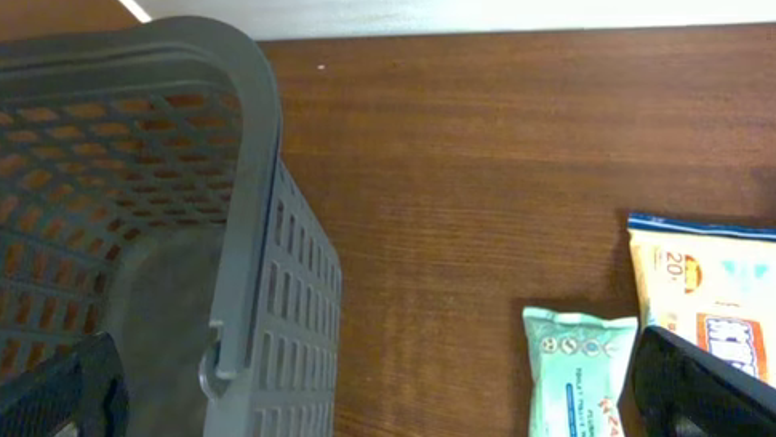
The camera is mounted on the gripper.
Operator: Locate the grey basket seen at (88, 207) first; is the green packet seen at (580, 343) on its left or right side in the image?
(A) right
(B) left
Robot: (A) right
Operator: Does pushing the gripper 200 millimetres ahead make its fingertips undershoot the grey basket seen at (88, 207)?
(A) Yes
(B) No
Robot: (A) Yes
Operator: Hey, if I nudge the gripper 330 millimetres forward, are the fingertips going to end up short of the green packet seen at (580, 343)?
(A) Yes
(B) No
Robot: (B) No
